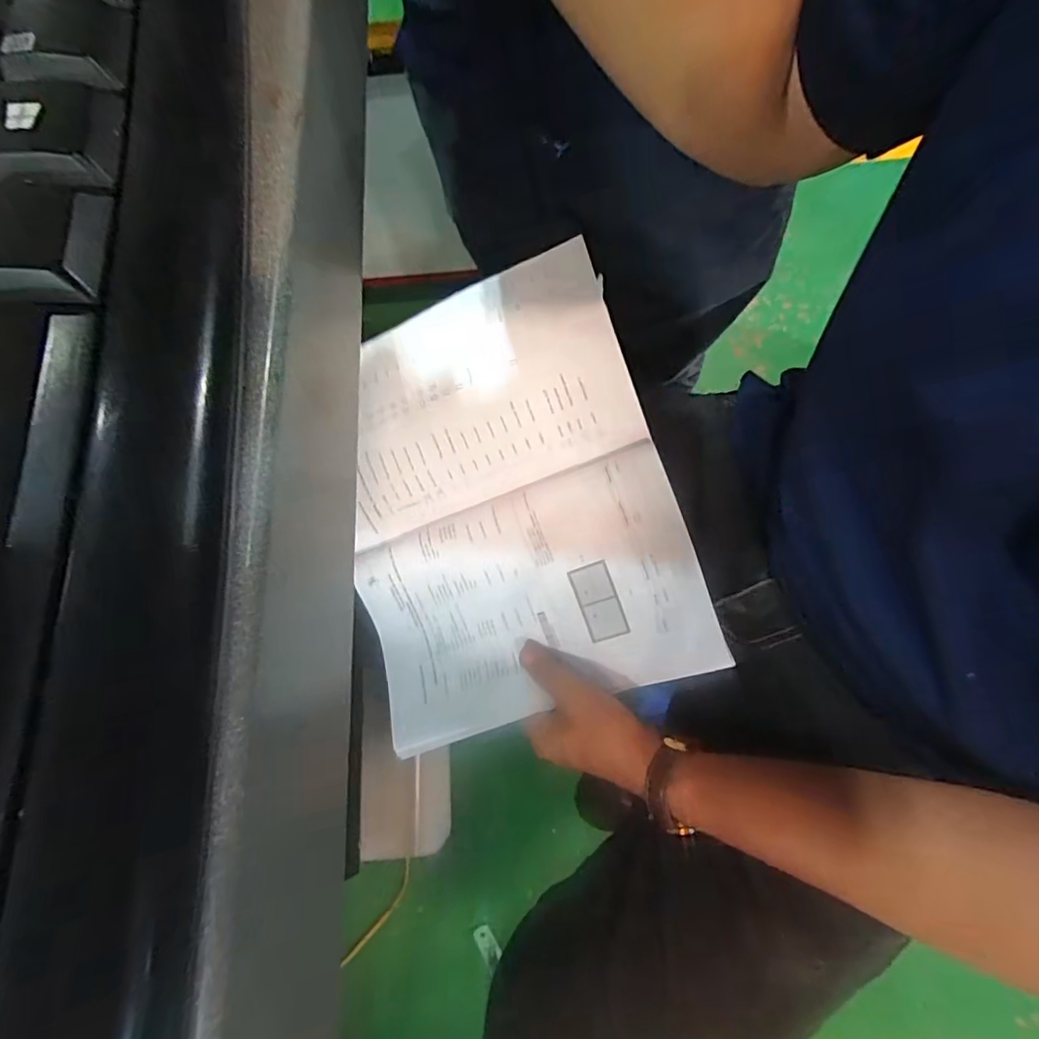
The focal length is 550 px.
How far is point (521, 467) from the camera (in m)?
0.45
